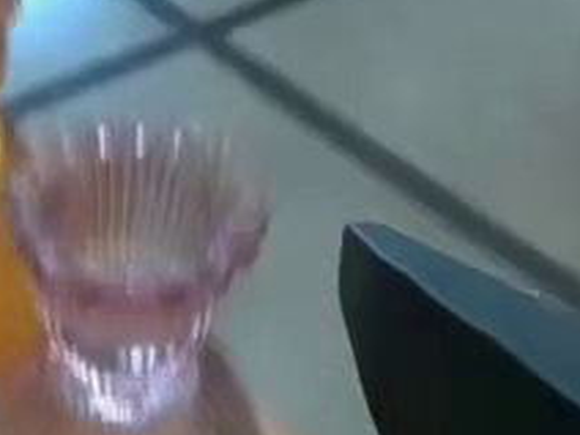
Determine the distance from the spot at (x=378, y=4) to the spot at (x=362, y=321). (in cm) My estimate is 222.0 cm.
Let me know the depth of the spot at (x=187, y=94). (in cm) 187.5 cm or so.
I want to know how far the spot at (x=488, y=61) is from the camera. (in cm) 211.7 cm from the camera.
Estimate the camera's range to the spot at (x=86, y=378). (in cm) 15.0 cm.
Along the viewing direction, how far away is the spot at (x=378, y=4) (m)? 2.248 m, roughly.
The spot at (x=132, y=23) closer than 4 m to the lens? yep
